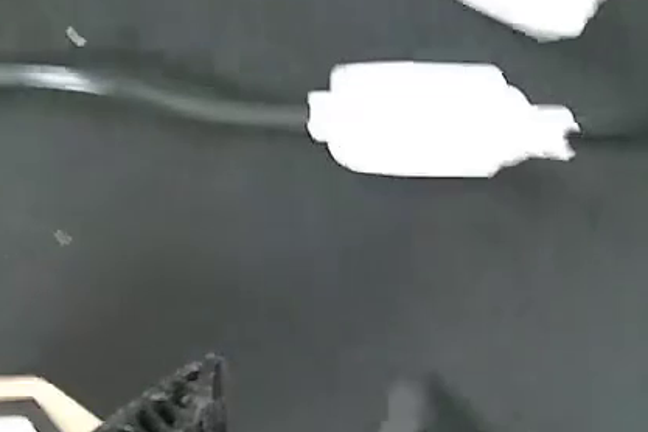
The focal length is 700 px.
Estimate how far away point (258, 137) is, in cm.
22.1
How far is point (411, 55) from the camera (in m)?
0.219
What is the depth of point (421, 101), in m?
0.224
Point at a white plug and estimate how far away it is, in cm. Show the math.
Pixel: (407, 118)
Edges: (310, 119), (574, 119)
Span in the image = 574 − 310 = 264 px
Physical span ≈ 8.9 cm
Distance = focal length × physical span ÷ span in the image = 700 × 8.9 ÷ 264 = 23.6 cm
